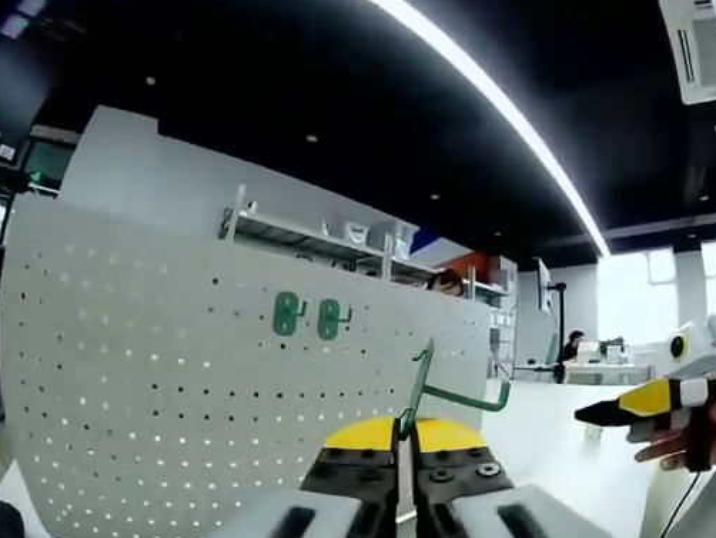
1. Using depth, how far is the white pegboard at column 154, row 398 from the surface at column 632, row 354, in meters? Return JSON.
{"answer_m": 4.26}
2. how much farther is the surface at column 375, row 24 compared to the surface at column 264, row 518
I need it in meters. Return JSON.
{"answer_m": 1.44}
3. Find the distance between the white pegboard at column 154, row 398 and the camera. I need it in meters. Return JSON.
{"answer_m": 0.21}
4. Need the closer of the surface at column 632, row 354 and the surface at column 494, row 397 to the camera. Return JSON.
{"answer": "surface at column 494, row 397"}
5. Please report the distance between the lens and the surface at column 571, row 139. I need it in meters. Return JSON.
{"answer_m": 2.14}
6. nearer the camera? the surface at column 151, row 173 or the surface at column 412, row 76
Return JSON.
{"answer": "surface at column 412, row 76"}
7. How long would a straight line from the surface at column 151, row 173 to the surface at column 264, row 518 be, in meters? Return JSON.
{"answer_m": 3.02}
